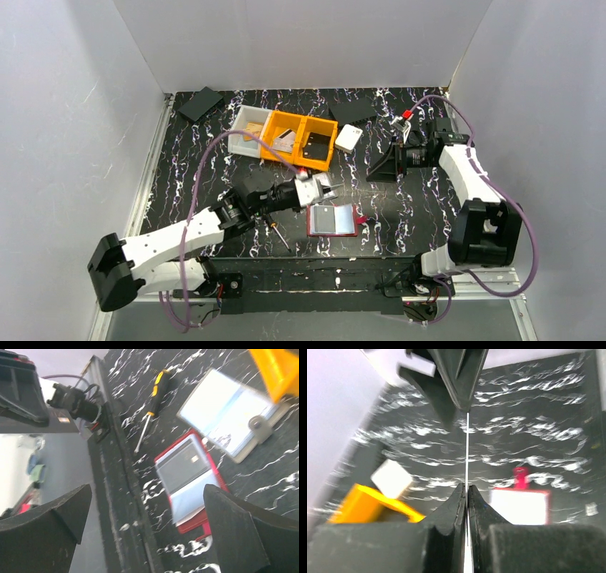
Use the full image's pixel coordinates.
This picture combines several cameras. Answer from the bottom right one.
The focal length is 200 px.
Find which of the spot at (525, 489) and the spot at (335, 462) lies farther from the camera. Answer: the spot at (335, 462)
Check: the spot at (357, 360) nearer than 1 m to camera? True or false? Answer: true
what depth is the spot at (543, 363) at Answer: approximately 0.546 m
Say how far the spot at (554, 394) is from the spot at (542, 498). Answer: approximately 0.278 m
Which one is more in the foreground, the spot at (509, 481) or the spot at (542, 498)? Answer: the spot at (542, 498)
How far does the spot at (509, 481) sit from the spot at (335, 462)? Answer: approximately 0.571 m
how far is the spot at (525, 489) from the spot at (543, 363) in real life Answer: approximately 0.384 m
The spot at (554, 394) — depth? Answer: approximately 0.474 m
